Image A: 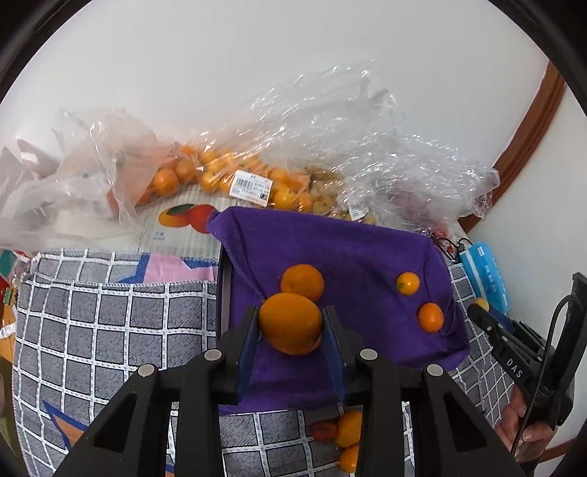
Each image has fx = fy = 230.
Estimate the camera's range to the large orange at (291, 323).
4.3 inches.

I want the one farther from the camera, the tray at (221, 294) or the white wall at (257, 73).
The white wall.

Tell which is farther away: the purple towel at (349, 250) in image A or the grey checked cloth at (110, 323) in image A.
The purple towel.

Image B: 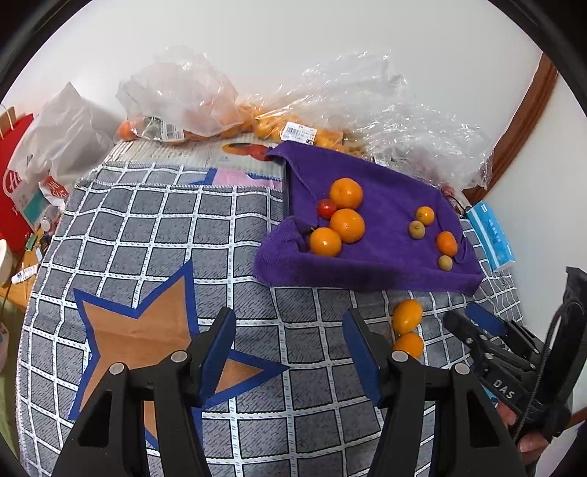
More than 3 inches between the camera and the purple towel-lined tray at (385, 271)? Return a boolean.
True

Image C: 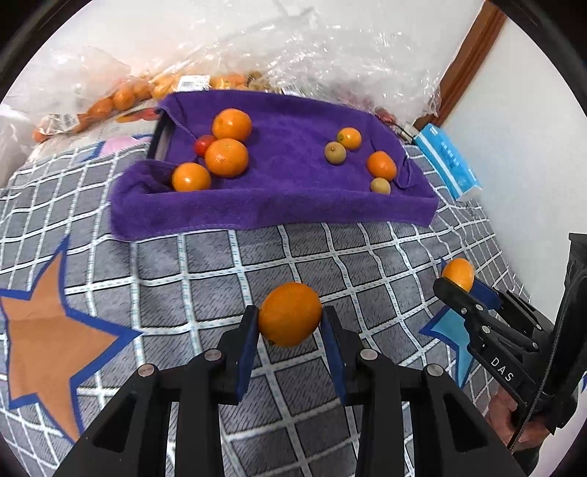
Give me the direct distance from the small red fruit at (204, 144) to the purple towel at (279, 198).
4.1 inches.

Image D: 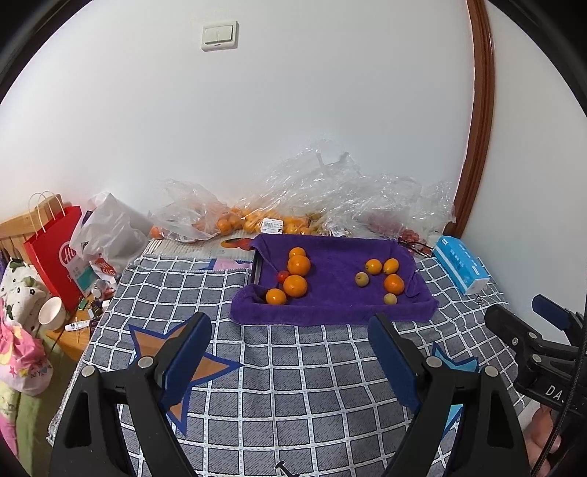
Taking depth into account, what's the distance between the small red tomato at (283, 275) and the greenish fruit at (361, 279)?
5.8 inches.

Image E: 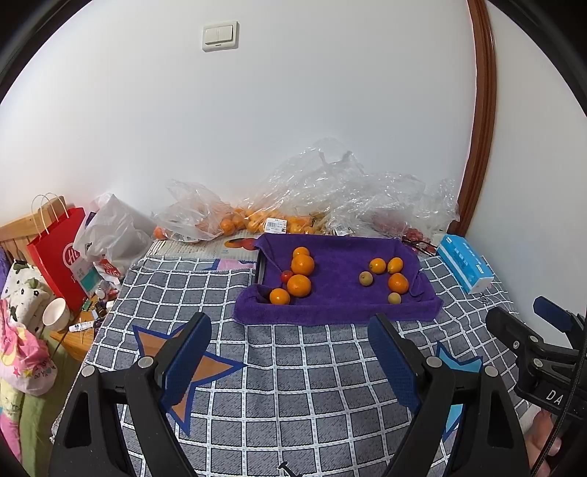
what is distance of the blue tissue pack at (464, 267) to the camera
16.0 inches.

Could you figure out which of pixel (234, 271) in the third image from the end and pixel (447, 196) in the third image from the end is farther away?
Pixel (447, 196) in the third image from the end.

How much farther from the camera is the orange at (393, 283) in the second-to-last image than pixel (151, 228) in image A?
6.0 inches.

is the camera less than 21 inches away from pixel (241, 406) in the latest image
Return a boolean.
True

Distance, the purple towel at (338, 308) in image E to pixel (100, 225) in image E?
22.6 inches.

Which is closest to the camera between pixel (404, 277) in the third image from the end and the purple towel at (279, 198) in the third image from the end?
The purple towel at (279, 198) in the third image from the end.

